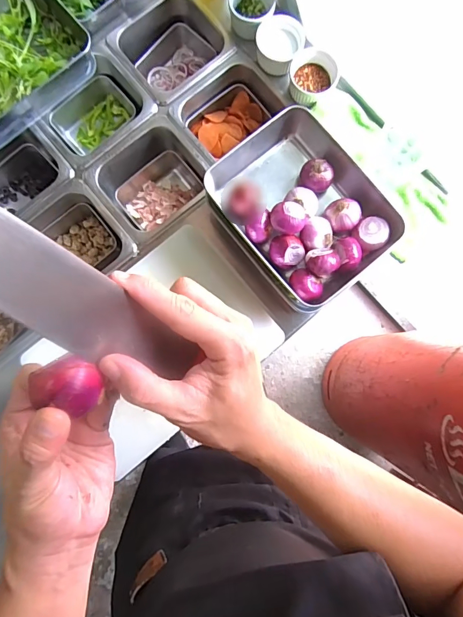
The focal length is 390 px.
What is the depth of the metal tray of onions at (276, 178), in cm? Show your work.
Edge pixels: (242, 141), (358, 279)
Physical size ≈ 26.6 cm
Size in pixels = sqrt((358 - 242)^2 + (279 - 141)^2) = 180 px
Distance = focal length * physical size / size in pixels = 390 * 26.6 / 180 = 57.6 cm
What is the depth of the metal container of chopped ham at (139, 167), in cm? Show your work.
Edge pixels: (116, 218), (196, 151)
Physical size ≈ 18.4 cm
Size in pixels = sqrt((196 - 116)^2 + (218 - 151)^2) = 104 px
Distance = focal length * physical size / size in pixels = 390 * 18.4 / 104 = 69.0 cm
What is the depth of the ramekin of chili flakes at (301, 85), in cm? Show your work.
Edge pixels: (310, 46), (310, 107)
Physical size ≈ 10.0 cm
Size in pixels = 107 - 46 = 61 px
Distance = focal length * physical size / size in pixels = 390 * 10.0 / 61 = 63.9 cm
